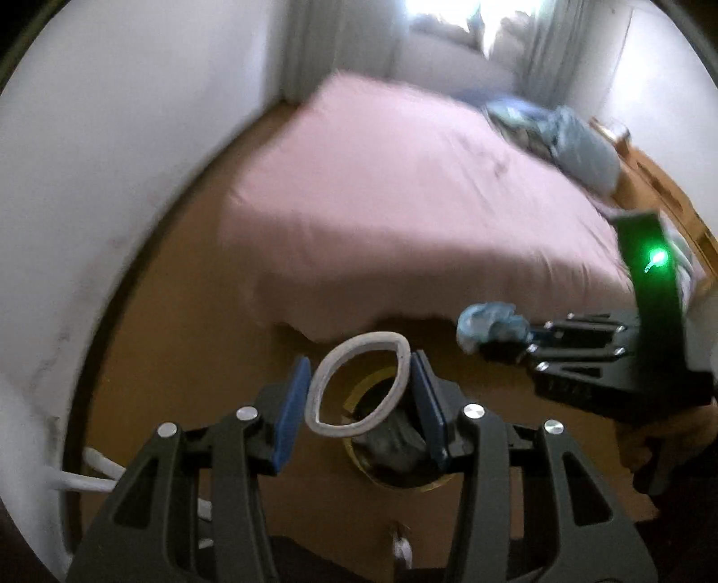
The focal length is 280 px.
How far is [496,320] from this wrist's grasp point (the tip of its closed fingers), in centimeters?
11.7

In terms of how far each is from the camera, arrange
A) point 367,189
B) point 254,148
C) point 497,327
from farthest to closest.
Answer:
point 254,148 > point 367,189 > point 497,327

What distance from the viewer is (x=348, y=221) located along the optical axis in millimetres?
492

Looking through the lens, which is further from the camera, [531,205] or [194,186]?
[194,186]

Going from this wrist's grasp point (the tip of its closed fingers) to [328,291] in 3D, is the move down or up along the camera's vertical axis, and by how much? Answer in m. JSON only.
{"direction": "up", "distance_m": 0.040}

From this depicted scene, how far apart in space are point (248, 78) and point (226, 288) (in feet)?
5.052

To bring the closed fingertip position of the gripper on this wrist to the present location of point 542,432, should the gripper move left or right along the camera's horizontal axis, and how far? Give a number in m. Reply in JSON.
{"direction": "right", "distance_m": 0.057}

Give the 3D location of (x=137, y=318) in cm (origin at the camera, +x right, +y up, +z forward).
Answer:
(-75.5, -8.3, 71.0)

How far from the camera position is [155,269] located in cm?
84.1

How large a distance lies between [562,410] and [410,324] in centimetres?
71.4

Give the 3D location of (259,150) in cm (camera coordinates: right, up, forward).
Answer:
(-63.4, 91.0, 149.1)

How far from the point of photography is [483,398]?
77.1cm

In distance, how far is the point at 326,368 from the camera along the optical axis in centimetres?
13.1

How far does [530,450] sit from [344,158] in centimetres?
72.8

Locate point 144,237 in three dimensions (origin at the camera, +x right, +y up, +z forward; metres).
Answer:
(-0.861, 0.227, 0.840)

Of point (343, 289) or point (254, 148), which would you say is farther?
point (254, 148)

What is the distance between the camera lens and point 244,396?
0.666m

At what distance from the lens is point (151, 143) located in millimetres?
702

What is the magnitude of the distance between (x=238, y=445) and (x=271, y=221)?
1.503 feet

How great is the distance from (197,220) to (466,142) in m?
1.263

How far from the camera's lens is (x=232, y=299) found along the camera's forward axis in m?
0.838

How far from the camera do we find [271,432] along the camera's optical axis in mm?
71

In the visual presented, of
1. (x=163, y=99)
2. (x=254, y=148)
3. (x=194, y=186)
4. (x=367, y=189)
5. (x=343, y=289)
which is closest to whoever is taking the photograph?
(x=343, y=289)

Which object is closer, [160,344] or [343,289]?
[343,289]

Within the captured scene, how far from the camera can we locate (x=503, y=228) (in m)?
0.608

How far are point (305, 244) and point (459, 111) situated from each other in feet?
5.719

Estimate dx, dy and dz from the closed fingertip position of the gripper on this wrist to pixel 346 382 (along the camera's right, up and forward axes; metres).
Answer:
(-0.039, -0.214, 0.620)
